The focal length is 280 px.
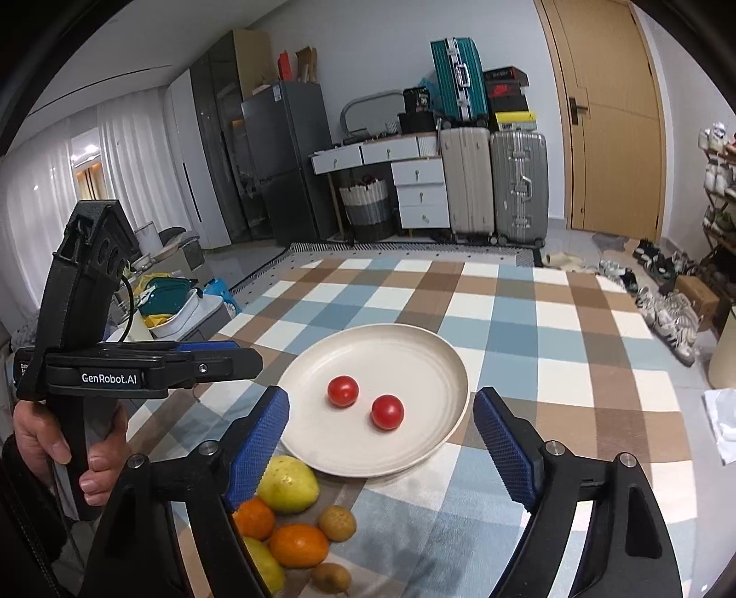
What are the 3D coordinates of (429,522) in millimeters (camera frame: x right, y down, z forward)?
(36, 153, 170)

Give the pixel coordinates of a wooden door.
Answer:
(612,124)

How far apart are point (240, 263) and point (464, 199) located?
1976 millimetres

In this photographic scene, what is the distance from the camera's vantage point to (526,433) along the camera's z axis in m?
0.081

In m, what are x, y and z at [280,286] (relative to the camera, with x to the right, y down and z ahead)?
(-0.210, -0.067, 0.563)

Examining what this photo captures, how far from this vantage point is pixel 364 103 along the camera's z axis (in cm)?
177.4

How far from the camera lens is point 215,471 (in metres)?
0.065

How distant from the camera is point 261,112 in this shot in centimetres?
165.1

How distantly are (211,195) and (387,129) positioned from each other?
2072 millimetres

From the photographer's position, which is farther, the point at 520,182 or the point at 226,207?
the point at 226,207

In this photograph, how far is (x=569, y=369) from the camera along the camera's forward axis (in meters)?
0.263

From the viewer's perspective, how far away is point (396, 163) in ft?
5.361

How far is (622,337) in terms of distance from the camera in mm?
277

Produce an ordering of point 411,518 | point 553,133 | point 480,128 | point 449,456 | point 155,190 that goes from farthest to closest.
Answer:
point 155,190 → point 553,133 → point 480,128 → point 449,456 → point 411,518

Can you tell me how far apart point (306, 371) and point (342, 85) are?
2487 millimetres

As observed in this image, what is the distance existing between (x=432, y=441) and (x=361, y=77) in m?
2.513

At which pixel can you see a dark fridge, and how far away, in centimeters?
(285, 161), 186.9 centimeters

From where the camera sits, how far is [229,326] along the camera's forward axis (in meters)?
0.466

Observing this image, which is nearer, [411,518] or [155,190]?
[411,518]
